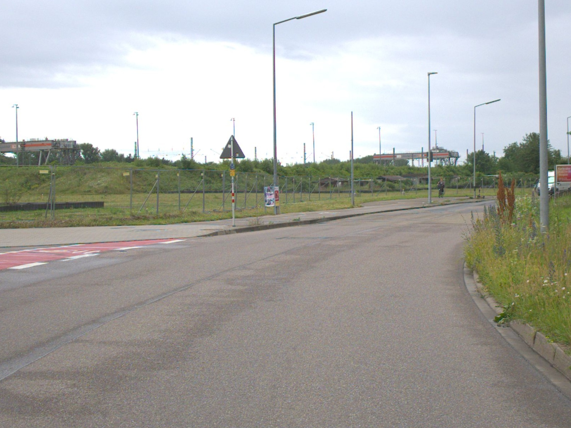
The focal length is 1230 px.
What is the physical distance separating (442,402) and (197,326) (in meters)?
4.38

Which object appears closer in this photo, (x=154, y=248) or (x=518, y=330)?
(x=518, y=330)

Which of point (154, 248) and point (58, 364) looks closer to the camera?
point (58, 364)

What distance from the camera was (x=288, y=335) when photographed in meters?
11.4

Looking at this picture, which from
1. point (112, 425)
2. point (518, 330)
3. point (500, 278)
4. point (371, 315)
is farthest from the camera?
point (500, 278)

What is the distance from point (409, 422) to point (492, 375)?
2.10 m

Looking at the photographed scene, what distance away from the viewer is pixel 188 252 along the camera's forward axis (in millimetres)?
23356

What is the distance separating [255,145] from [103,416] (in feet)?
103

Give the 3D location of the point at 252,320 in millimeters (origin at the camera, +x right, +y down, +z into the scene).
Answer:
(-336, 1081, 12522)

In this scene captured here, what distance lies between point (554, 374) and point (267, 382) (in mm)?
2176

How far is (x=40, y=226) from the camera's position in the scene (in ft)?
109

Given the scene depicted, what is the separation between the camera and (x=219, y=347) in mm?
10592

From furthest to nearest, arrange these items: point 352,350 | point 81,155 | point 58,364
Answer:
point 81,155, point 352,350, point 58,364

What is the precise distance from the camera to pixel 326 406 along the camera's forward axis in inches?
307

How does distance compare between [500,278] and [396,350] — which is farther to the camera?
[500,278]

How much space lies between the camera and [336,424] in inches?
289

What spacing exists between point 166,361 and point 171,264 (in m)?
10.6

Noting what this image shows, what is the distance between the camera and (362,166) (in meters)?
69.8

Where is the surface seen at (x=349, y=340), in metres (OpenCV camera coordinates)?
(0.58, 1.14, 11.12)

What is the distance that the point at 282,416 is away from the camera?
24.6ft

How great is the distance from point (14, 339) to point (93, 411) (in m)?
3.60

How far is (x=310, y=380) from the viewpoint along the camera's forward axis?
29.0ft

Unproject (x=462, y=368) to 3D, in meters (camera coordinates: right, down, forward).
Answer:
(1.36, 1.18, 9.43)
